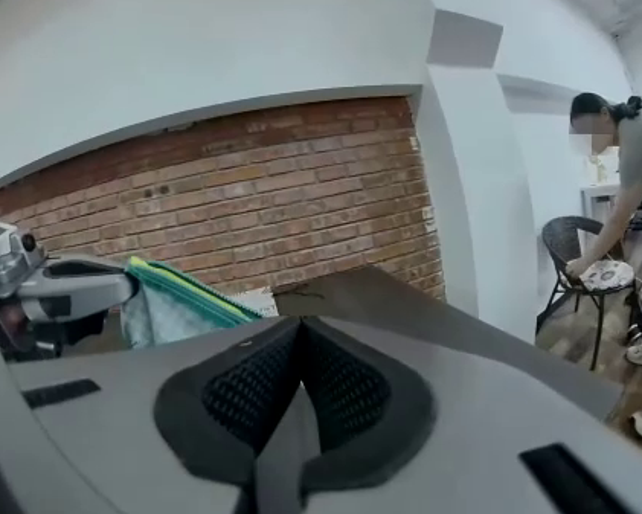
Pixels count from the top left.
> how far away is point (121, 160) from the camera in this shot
68.2 centimeters
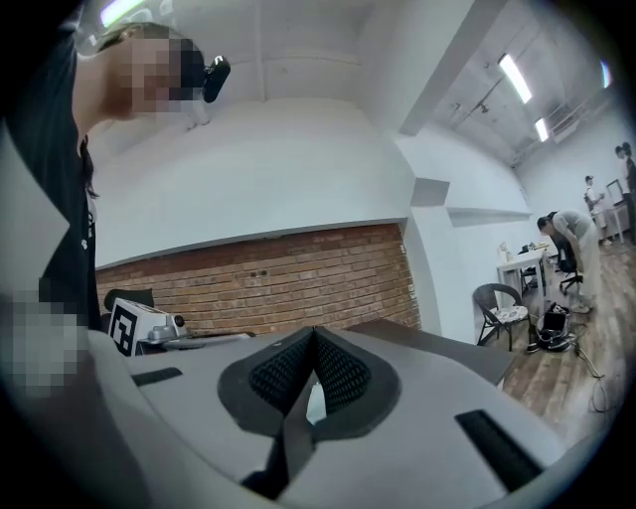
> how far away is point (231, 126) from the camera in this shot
109.1 centimeters
